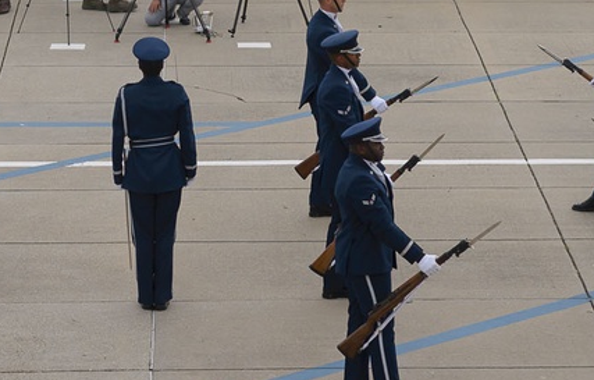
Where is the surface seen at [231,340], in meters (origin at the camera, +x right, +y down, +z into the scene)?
(-0.46, 1.05, 12.13)

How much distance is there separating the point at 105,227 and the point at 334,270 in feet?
9.78

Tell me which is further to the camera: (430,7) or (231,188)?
(430,7)

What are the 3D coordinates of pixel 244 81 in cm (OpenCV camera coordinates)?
(-53, -109, 1730)

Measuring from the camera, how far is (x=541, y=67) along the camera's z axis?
58.9 feet

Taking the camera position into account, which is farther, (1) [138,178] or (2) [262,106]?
(2) [262,106]

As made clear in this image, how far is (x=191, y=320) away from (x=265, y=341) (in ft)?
2.00

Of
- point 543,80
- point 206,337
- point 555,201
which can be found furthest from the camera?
point 543,80

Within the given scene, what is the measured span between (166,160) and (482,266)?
2692 millimetres

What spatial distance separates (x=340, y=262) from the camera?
435 inches

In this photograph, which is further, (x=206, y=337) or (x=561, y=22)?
(x=561, y=22)

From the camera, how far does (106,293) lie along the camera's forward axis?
12787 millimetres

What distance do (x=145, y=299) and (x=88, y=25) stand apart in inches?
275

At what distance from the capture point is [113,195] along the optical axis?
14.6 metres

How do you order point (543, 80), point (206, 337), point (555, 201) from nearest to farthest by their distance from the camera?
point (206, 337)
point (555, 201)
point (543, 80)

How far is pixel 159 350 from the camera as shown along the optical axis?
11.9 m

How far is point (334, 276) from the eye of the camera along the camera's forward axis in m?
12.7

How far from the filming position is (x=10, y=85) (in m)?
17.0

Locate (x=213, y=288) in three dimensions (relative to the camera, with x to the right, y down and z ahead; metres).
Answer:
(-0.62, 0.74, 12.93)

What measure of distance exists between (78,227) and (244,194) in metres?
1.54

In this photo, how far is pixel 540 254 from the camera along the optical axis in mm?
13653

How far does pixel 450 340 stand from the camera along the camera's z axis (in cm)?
1222

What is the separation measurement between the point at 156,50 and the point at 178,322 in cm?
195
